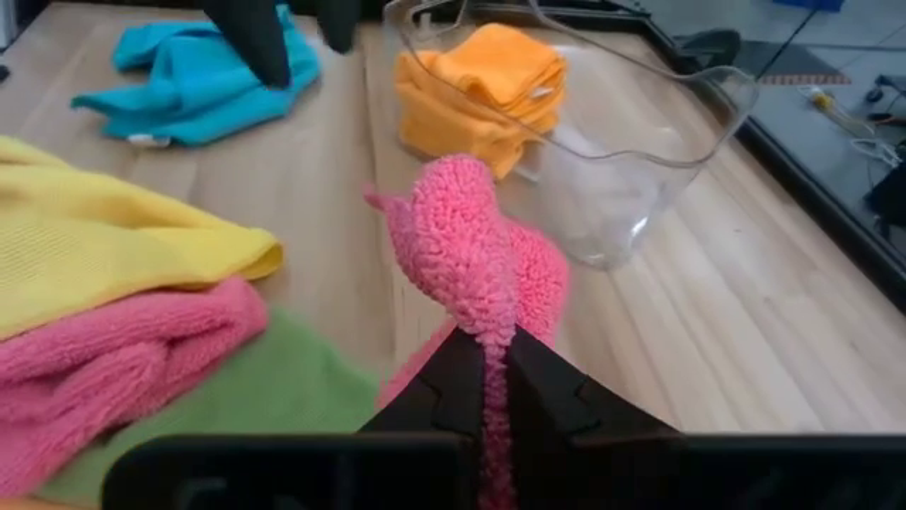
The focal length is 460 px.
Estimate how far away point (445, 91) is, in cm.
35.0
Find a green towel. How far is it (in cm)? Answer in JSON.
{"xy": [285, 388], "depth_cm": 22.6}
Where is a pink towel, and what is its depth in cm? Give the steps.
Position in the image: (105, 363)
Endpoints: (78, 315), (142, 415)
Apparent size = sqrt((142 - 78)**2 + (415 - 315)**2) = 119 px
Physical size ~ 4.8 cm
Distance = focal length * physical size / apparent size = 460 * 4.8 / 119 = 18.6 cm
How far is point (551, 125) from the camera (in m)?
0.42
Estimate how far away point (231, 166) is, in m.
0.36
